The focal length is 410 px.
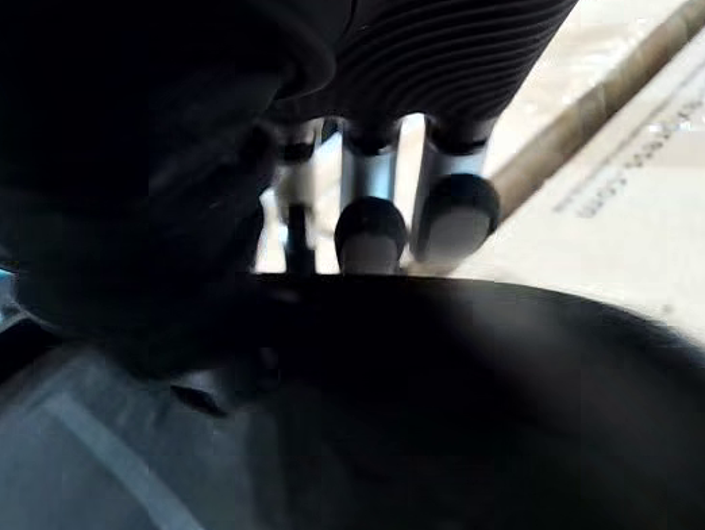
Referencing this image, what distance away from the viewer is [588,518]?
0.209 ft

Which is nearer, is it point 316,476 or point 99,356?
point 316,476

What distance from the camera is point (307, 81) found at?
55 mm

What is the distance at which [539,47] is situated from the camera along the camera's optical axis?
6.9 cm

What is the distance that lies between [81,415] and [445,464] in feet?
0.353

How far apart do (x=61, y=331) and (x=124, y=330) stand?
0.010m

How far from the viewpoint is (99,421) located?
0.362 ft

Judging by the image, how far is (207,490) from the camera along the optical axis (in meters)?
0.084

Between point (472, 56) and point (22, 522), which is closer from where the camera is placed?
point (472, 56)

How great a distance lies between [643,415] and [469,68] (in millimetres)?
64

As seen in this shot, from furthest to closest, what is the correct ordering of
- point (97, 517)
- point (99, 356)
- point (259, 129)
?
1. point (99, 356)
2. point (97, 517)
3. point (259, 129)

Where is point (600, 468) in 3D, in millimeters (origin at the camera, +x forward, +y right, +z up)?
(68, 39, -32)

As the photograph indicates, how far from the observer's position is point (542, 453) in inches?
2.80

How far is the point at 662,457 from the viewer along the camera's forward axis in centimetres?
6.7

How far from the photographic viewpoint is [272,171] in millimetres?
64

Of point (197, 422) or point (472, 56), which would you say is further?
point (197, 422)

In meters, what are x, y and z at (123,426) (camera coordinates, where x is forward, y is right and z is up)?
(0.106, -0.064, -0.045)

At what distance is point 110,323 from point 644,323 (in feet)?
0.320

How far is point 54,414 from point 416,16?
144mm

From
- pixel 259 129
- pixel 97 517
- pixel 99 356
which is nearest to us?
pixel 259 129

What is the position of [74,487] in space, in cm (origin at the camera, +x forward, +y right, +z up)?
(9.6, -7.1, -5.7)

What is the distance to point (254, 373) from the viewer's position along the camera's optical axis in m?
0.082

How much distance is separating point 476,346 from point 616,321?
2.7cm
